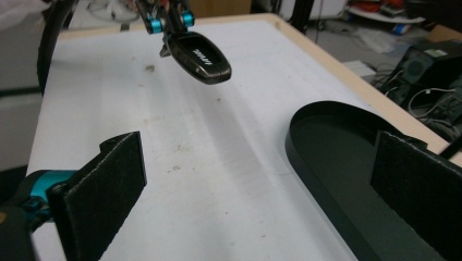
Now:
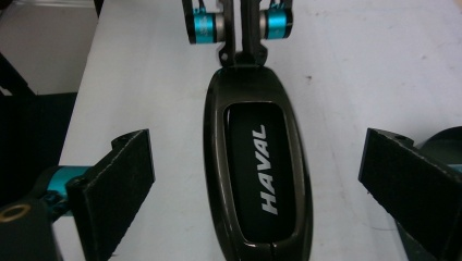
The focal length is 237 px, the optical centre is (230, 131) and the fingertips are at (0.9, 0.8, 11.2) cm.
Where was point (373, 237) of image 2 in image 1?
[281, 180]
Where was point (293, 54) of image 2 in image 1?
[204, 89]
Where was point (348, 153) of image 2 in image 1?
[254, 137]
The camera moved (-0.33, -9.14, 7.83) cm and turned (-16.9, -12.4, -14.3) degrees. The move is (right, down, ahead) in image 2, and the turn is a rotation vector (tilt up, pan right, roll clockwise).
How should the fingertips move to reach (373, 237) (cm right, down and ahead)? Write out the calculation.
Same point in image 1: (281, 180)
Lens distortion: small
Corrected for the turn = (281, 180) rotated by (16.9, 12.4, 14.3) degrees = (330, 129)
Disparity in y = 129 - 237 = -108 px
Pixels from centre = 129 - 131 = -2 px
Depth = (focal length × move down - pixels from centre × move ahead) / disparity = (237 × (-9.14) - (-2) × 7.83) / (-108) = (-2166.18 - (-15.66)) / (-108) = -2150.52 / (-108) = 19.9 cm
Right of the camera ≈ 12.1 cm
Down from the camera ≈ 9.1 cm
From the fingertips = (right, down, depth) - fingertips = (12.1, 9.1, 19.9) - (0.9, 0.8, 11.2) = (11.2, 8.3, 8.7) cm
Would closing now pinch that exact spot? no
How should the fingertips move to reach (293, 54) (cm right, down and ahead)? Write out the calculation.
Same point in image 1: (204, 89)
Lens distortion: small
Corrected for the turn = (204, 89) rotated by (16.9, 12.4, 14.3) degrees = (277, 11)
Disparity in y = 11 - 54 = -43 px
Pixels from centre = 11 - 131 = -120 px
Depth = (focal length × move down - pixels from centre × move ahead) / disparity = (237 × (-9.14) - (-120) × 7.83) / (-43) = (-2166.18 - (-939.6)) / (-43) = -1226.58 / (-43) = 28.5 cm
Right of the camera = (x - centre x) × depth / focal length = (293 - 230) × 28.5 / 237 = 7.6 cm
Down from the camera = (y - centre y) × depth / focal length = (54 - 131) × 28.5 / 237 = -9.3 cm
From the fingertips = (right, down, depth) - fingertips = (7.6, -9.3, 28.5) - (0.9, 0.8, 11.2) = (6.7, -10.1, 17.3) cm
Would closing now pinch that exact spot? no
